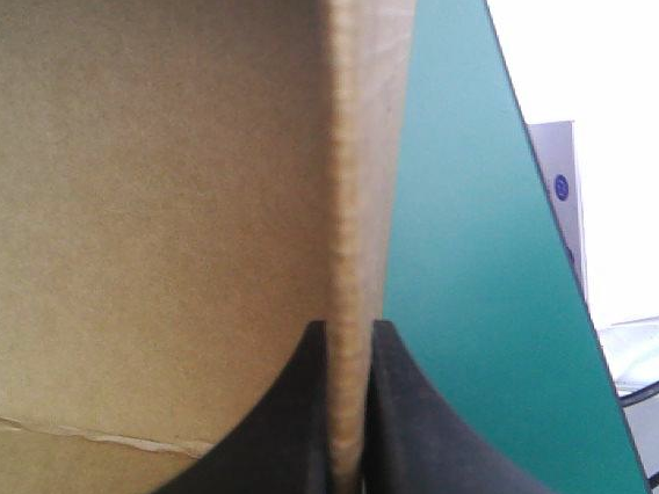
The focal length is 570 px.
**Question:** Tell me the distance from the viewpoint to point <608, 287>.
(A) 0.29 metres (B) 0.57 metres
**Answer:** (A) 0.29 metres

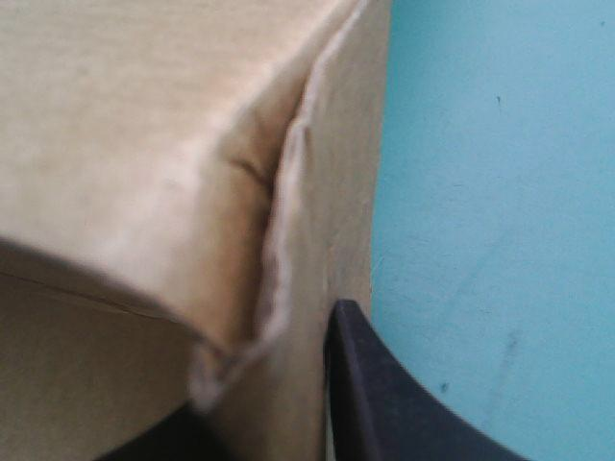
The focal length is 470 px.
**Question:** Tell me the distance from the viewpoint to point <414, 234>.
(A) 0.12 metres (B) 0.25 metres
**Answer:** (B) 0.25 metres

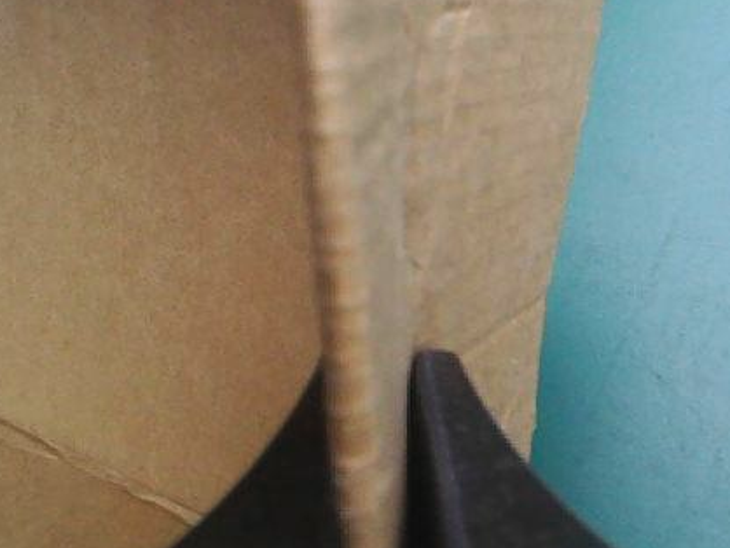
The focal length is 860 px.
**Question:** Tell me the distance from the viewpoint to point <662, 510>.
(A) 0.33 metres (B) 0.15 metres
**Answer:** (A) 0.33 metres

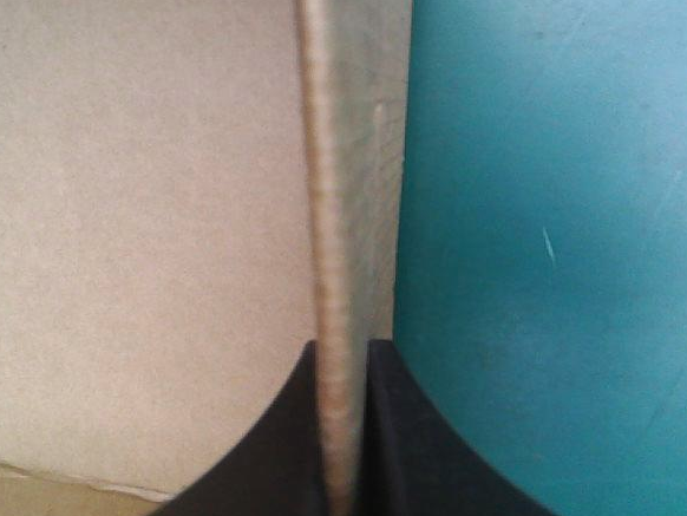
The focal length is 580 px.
**Question:** Tell me the distance from the viewpoint to point <562, 346>.
(A) 0.17 metres (B) 0.09 metres
**Answer:** (A) 0.17 metres

